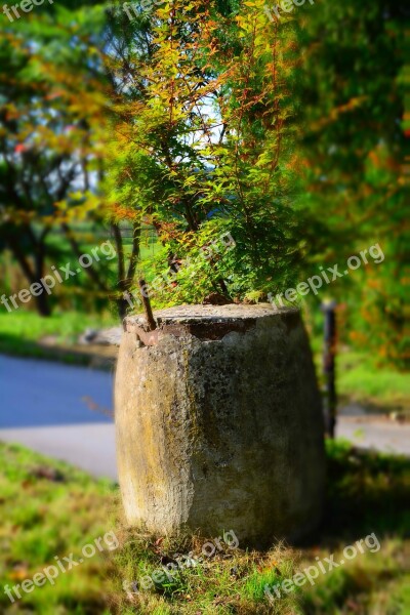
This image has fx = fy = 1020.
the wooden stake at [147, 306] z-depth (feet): 9.0
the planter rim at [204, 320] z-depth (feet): 9.0
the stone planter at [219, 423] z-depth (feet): 8.9
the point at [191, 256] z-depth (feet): 9.0
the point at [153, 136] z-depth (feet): 8.9
